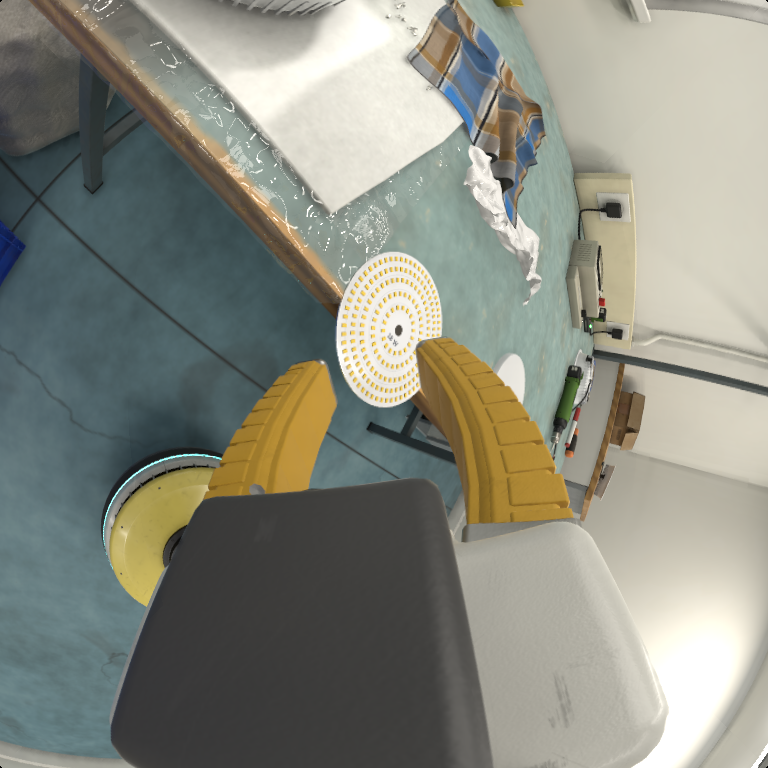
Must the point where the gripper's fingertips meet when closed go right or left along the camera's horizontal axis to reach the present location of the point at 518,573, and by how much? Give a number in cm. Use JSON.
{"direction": "right", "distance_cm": 2.5}

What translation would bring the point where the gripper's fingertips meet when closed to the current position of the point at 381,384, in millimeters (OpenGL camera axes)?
(3, -4, -52)

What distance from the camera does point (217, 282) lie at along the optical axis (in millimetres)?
791

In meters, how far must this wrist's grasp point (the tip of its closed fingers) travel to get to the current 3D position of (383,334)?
0.053

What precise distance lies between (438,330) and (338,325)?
10.3 cm

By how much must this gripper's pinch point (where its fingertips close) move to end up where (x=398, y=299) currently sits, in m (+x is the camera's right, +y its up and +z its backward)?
(0.015, 0.054, -0.048)

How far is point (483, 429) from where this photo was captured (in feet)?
0.296

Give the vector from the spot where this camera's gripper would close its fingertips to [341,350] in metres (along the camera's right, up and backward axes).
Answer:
(-0.020, 0.016, -0.021)

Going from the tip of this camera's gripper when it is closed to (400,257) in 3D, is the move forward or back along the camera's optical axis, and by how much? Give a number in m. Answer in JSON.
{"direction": "forward", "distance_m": 0.041}

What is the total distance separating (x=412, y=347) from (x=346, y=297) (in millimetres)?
73

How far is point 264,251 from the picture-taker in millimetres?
872

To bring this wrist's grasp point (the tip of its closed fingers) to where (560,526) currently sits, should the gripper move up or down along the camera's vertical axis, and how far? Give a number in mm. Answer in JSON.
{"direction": "down", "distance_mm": 28}

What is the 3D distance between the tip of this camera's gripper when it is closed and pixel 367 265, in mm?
73

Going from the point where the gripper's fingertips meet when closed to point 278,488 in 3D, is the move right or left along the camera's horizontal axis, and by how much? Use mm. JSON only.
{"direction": "left", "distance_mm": 26}

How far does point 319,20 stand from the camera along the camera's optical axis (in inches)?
4.27

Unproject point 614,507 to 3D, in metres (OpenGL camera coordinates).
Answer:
(1.438, -0.770, -1.581)

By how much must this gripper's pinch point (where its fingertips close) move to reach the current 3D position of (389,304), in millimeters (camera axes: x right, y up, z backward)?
(8, 49, -43)

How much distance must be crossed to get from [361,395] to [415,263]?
0.101 metres

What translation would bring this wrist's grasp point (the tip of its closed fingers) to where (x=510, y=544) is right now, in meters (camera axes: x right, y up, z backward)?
(0.025, -0.029, 0.124)

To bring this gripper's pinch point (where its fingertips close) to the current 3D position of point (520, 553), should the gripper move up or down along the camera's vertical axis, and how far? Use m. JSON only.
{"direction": "down", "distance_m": 0.030}
